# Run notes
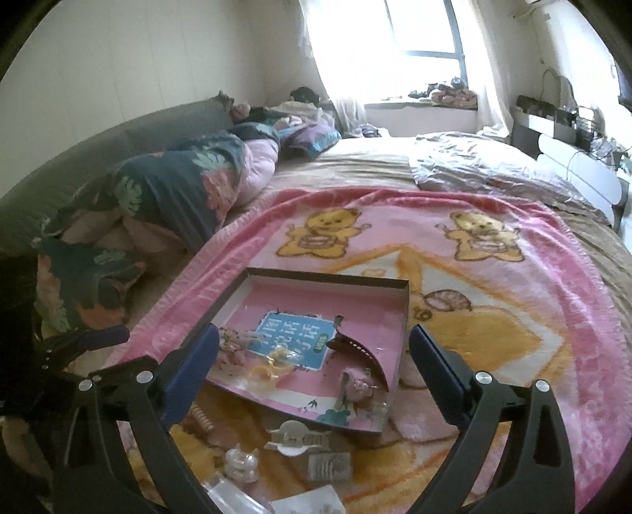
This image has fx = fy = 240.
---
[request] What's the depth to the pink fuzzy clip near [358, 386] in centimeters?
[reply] roughly 23.3 cm
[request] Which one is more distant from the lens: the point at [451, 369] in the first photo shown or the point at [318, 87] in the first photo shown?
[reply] the point at [318, 87] in the first photo shown
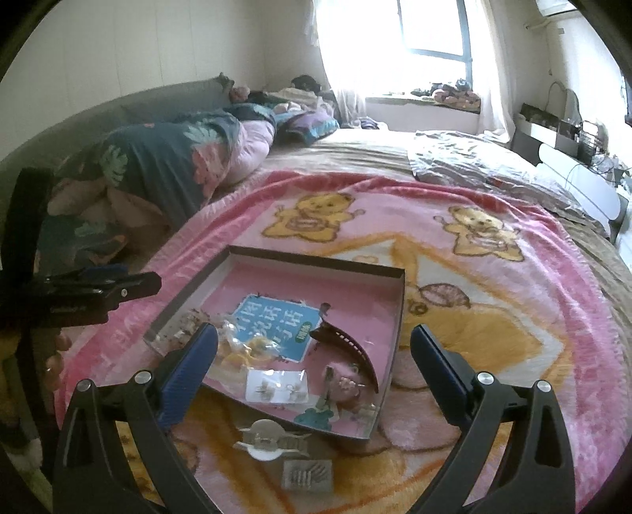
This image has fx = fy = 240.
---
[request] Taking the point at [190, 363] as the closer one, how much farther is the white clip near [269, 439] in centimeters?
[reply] roughly 8.2 cm
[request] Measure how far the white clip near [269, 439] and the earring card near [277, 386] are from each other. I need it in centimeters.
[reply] roughly 6.2 cm
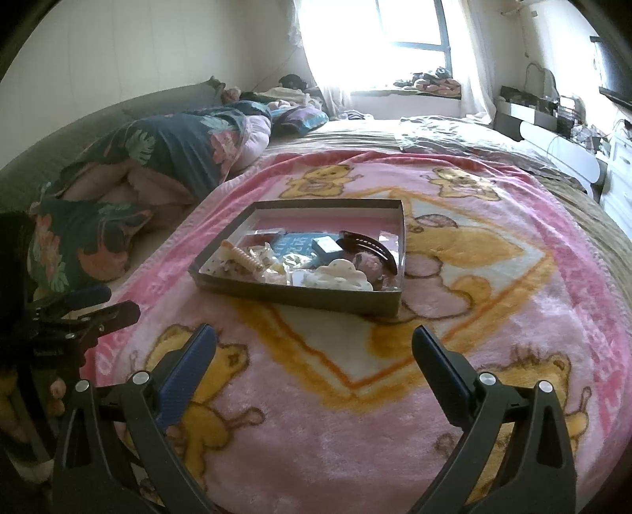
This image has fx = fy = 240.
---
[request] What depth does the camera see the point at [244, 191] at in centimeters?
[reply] roughly 64.9 cm
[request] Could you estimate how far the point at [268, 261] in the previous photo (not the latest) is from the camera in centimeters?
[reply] roughly 39.4 cm
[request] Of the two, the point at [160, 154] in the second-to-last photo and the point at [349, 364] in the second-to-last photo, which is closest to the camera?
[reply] the point at [349, 364] in the second-to-last photo
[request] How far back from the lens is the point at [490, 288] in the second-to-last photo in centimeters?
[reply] roughly 30.3 cm
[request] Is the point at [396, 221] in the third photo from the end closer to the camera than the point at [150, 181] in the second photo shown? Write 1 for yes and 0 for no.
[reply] 0
